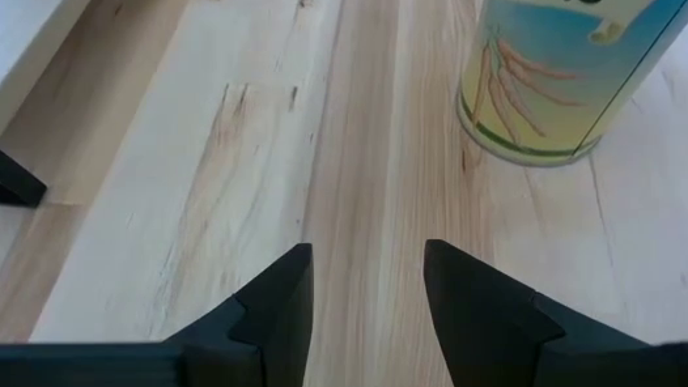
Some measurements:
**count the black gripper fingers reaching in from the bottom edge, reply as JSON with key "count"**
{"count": 2}

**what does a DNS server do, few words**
Translates domain names to IP addresses

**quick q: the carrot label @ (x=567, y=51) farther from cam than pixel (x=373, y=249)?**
no

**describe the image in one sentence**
A black two-fingered gripper is over a light wooden surface, with a round container in a blue and yellow printed label partly visible at the upper right.

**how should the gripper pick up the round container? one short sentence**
Center the jaws around its sides and close gently so the wall doesn't dent.

